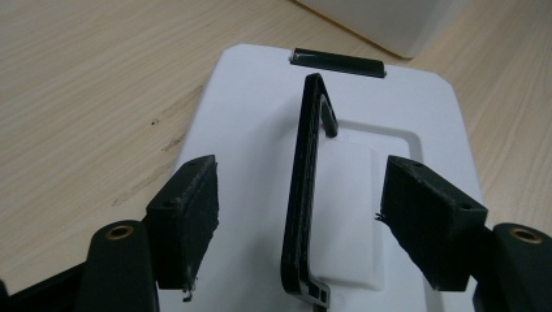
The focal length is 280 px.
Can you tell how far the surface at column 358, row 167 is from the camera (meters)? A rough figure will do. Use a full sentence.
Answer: Relative to the camera, the surface at column 358, row 167 sits at a depth of 0.17 meters.
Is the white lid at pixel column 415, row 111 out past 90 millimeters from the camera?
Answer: yes
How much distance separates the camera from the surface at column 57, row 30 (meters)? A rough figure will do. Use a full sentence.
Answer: The distance between the lens and the surface at column 57, row 30 is 0.25 meters.
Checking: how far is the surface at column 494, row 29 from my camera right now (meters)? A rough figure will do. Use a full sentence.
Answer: The surface at column 494, row 29 is at a depth of 0.29 meters.
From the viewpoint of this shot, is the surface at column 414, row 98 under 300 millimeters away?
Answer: yes
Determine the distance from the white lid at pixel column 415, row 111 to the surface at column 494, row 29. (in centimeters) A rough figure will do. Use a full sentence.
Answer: The white lid at pixel column 415, row 111 and the surface at column 494, row 29 sit about 19 centimeters from each other.
